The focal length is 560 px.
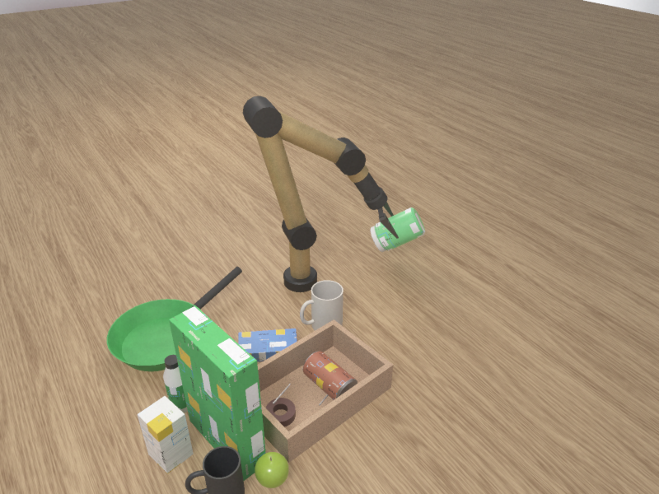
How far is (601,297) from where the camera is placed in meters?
1.576

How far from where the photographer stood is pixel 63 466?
44.39 inches

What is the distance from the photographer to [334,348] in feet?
4.596

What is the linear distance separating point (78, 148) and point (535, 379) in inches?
78.95

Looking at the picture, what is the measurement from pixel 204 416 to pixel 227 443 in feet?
0.261

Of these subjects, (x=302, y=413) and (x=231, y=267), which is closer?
(x=302, y=413)

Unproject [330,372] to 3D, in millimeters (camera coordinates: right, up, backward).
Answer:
(3, -279, -1249)

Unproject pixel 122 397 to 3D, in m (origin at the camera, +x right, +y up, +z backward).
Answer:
(-0.469, -0.341, -1.274)

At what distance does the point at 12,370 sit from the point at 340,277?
87.0 cm

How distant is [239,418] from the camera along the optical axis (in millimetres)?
1005

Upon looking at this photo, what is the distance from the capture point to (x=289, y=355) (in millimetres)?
1300

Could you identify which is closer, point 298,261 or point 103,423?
point 103,423

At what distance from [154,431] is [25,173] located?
5.106ft

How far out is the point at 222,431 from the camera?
1.079 meters

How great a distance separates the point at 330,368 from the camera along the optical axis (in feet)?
4.124

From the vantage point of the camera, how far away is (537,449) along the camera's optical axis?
1165 mm

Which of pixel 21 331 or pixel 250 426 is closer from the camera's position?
pixel 250 426
